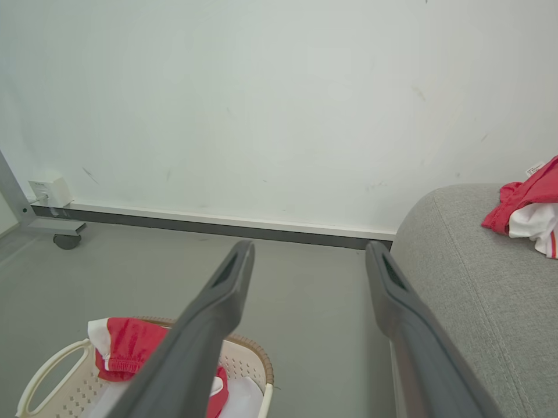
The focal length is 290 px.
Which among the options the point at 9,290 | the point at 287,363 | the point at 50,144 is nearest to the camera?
the point at 287,363

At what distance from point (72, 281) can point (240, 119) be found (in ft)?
1.962

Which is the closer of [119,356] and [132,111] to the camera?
[119,356]

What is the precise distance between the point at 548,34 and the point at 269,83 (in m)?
0.546

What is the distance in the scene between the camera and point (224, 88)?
67.7 cm

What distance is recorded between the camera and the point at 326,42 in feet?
1.891

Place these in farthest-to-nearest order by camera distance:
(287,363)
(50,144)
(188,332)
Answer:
(50,144) > (287,363) > (188,332)

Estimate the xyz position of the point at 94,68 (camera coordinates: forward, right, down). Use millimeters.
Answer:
(732, -437, -333)

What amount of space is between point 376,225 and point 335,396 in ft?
1.448

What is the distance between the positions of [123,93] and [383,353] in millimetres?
846

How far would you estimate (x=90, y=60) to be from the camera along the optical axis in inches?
28.45

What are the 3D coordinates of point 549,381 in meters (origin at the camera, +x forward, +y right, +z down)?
(0.163, 0.191, 0.122)

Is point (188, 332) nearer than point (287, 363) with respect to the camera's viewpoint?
Yes

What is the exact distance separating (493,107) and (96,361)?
2.800 feet

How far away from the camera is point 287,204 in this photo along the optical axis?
792 millimetres

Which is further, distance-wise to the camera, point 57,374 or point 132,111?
point 132,111

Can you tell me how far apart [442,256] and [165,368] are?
339 millimetres

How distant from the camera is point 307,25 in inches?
22.54

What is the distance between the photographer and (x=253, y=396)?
0.420m

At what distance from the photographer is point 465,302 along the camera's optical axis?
0.827ft

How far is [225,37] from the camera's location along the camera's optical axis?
0.623 meters

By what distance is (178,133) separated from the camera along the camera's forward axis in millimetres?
764

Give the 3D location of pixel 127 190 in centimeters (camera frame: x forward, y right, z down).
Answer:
(90.2, -45.0, -5.3)
